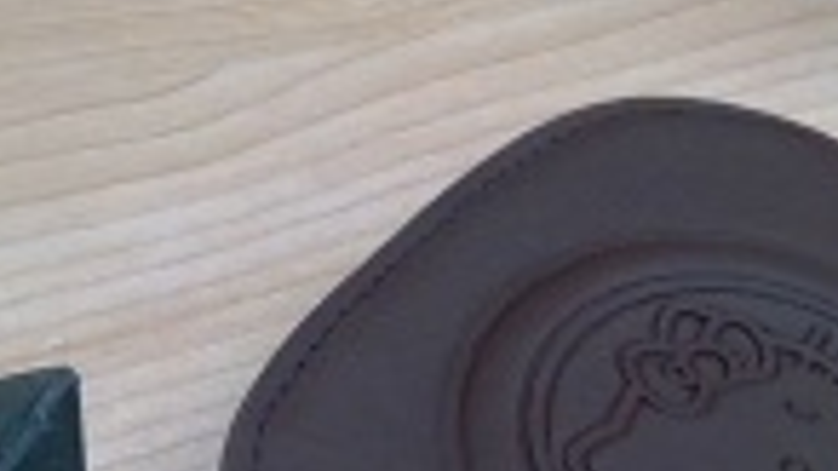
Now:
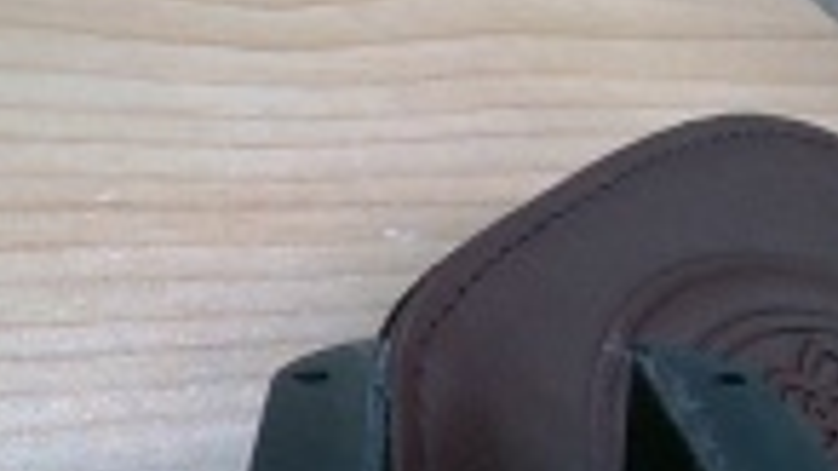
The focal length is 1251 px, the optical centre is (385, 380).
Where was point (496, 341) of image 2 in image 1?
[348, 394]
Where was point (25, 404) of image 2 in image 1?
out of view
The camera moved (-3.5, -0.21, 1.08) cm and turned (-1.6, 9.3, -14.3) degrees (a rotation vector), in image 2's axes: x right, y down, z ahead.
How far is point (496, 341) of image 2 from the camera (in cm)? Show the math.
Match in image 1: (348, 394)
Lens distortion: small
Without the rotation = (348, 394) rotated by (1.6, -9.3, 14.3) degrees = (146, 324)
Parallax in x = 146 - 496 = -350 px
Pixels from centre = 146 - 385 = -239 px
Depth = (focal length × move right - pixels from centre × move ahead) / parallax = (1251 × (-3.5) - (-239) × 1.08) / (-350) = (-4378.5 - (-258.12)) / (-350) = -4120.38 / (-350) = 11.8 cm
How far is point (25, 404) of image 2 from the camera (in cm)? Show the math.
Match in image 1: out of view, so can't triangulate
Depth ≈ 12.6 cm
